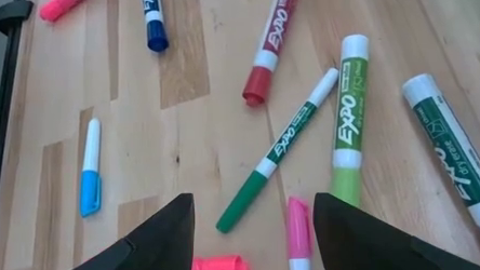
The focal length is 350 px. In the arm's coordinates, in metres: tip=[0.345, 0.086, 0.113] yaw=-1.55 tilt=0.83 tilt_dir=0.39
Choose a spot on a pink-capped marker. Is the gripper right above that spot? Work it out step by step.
Pink-capped marker: pixel (297, 225)
Where the gripper would land: (308, 246)
Error right in the picture: about -0.005 m
Error up in the picture: about 0.013 m
Picture right, in the arm's axes = (cos(yaw), sin(yaw)) = (cos(-1.55), sin(-1.55)) = (0.021, -1.000)
Picture up, in the arm's axes = (-sin(yaw), cos(yaw)) = (1.000, 0.021)
Move = error right * picture right + error up * picture up = -0.005 * (0.021, -1.000) + 0.013 * (1.000, 0.021) = (0.013, 0.005) m
Goal = tip + move = (0.345, 0.086) + (0.013, 0.005) = (0.358, 0.091) m
Length of the move = sqrt(0.013^2 + 0.005^2) = 0.014 m
Lined up (within 0.02 m)? 0.014 < 0.02, so yes
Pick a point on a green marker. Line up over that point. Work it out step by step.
Green marker: pixel (261, 174)
Where the gripper would land: (308, 246)
Error right in the picture: about -0.027 m
Error up in the picture: about 0.048 m
Picture right, in the arm's axes = (cos(yaw), sin(yaw)) = (cos(-1.55), sin(-1.55)) = (0.021, -1.000)
Picture up, in the arm's axes = (-sin(yaw), cos(yaw)) = (1.000, 0.021)
Move = error right * picture right + error up * picture up = -0.027 * (0.021, -1.000) + 0.048 * (1.000, 0.021) = (0.047, 0.028) m
Goal = tip + move = (0.345, 0.086) + (0.047, 0.028) = (0.392, 0.114) m
Length of the move = sqrt(0.047^2 + 0.028^2) = 0.055 m
Lined up before moving (within 0.02 m)? 0.055 >= 0.02, so no
